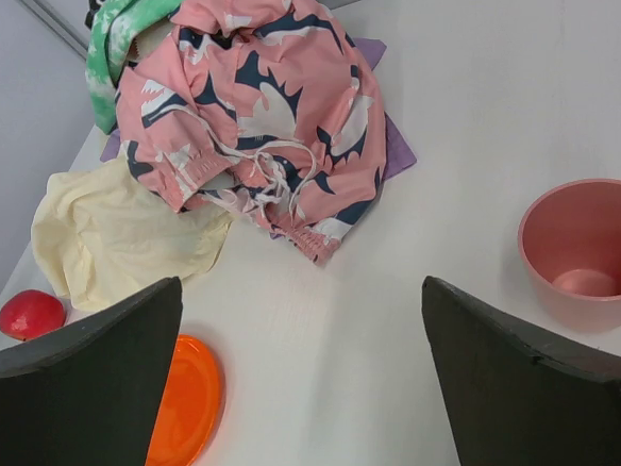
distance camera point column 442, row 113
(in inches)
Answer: ~18.2 in
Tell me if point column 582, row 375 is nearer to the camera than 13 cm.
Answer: yep
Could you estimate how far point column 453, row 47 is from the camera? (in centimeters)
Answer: ~50.5 cm
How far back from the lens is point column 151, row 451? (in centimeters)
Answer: ~42.3 cm
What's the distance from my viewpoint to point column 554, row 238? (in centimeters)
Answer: ~29.0 cm
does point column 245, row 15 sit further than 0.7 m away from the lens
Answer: nope
